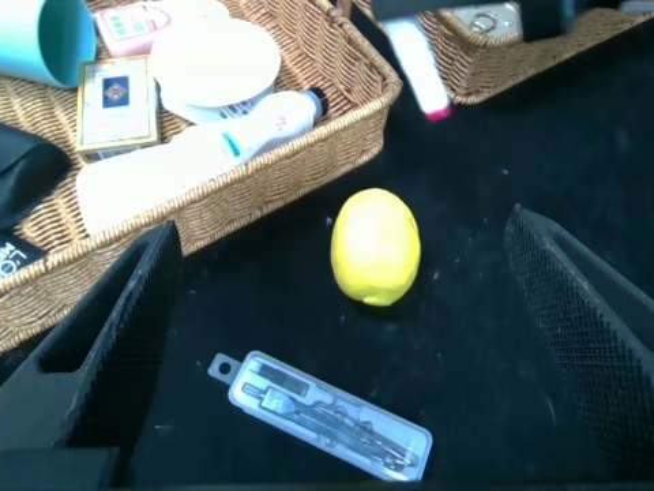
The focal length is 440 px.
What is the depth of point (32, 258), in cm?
30.7
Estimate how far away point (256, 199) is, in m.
0.32
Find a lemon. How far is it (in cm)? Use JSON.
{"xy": [376, 246], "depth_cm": 27.8}
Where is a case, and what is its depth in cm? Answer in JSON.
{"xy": [322, 416], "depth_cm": 27.0}
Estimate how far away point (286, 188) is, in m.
0.34
